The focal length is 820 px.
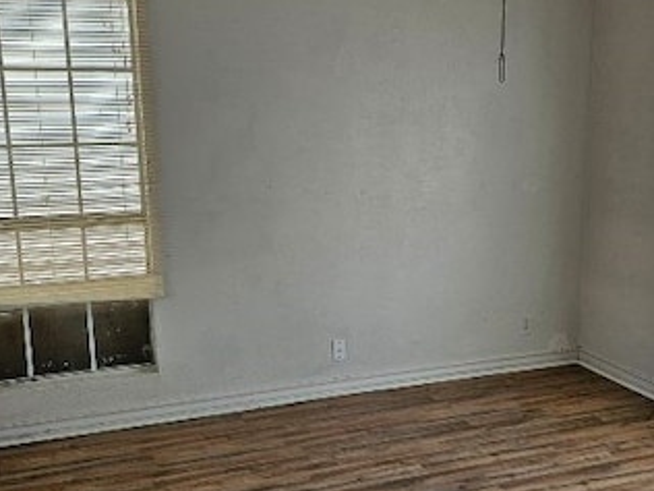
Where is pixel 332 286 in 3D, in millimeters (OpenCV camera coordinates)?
(33, 231, 4544)

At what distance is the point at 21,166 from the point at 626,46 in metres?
3.23

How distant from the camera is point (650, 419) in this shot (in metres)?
4.21

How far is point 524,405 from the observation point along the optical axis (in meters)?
4.44

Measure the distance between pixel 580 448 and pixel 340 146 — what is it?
6.49 feet

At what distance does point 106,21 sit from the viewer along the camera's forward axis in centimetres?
391

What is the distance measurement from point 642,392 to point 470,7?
2369mm

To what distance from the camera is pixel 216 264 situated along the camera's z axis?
4296 mm

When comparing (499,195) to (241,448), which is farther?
(499,195)

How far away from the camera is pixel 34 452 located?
13.1 feet

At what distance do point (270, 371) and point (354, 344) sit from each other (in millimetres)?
507

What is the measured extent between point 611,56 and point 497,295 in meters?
1.53

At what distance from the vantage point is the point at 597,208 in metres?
4.90

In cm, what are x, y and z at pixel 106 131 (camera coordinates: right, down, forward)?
(-104, -54, 398)

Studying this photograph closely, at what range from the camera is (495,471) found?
3.65 metres

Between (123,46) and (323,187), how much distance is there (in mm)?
1220

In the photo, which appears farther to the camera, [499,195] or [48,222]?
[499,195]

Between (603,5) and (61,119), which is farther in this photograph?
(603,5)

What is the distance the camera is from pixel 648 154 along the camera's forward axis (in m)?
4.42

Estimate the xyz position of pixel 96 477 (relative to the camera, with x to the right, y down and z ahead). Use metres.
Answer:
(-1.03, 1.04, 3.71)

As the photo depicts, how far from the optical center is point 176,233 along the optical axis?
13.7 feet
